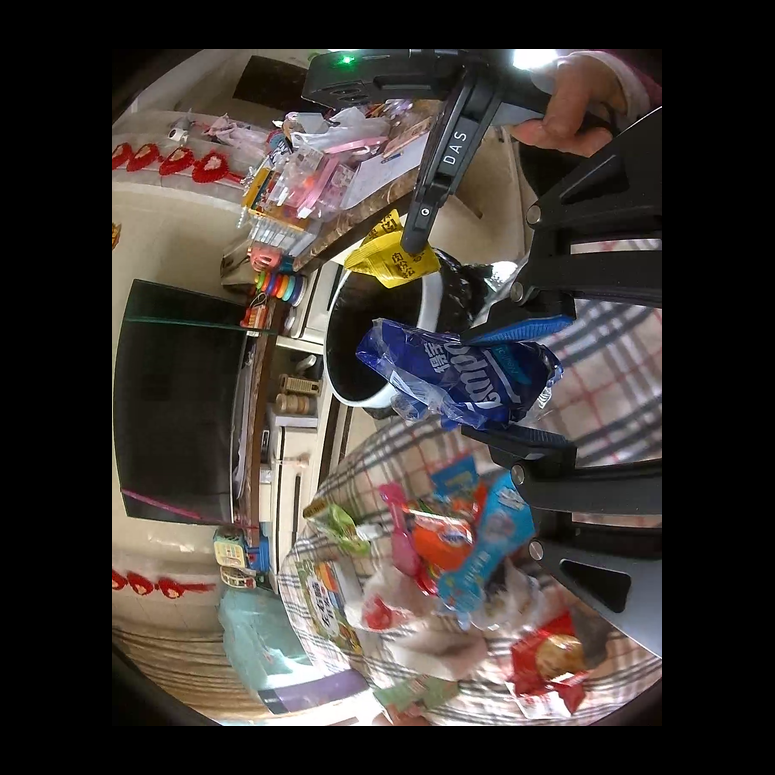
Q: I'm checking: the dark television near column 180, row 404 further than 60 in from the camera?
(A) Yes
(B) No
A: B
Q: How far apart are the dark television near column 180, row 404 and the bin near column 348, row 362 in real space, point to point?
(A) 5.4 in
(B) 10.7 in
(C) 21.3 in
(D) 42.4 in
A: D
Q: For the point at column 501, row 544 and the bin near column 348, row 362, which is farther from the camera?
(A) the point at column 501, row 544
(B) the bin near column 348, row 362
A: B
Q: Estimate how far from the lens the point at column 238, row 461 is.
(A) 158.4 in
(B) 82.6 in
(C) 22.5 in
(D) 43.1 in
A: D
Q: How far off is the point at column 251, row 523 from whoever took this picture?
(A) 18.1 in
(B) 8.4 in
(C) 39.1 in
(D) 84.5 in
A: C
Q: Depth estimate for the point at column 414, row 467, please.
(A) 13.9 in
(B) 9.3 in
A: B
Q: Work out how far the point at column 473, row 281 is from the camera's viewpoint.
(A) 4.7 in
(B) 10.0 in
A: B
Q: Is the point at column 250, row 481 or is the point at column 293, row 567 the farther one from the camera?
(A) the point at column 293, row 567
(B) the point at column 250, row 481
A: B
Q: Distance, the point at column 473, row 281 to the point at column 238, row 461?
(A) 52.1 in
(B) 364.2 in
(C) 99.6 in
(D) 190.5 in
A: A
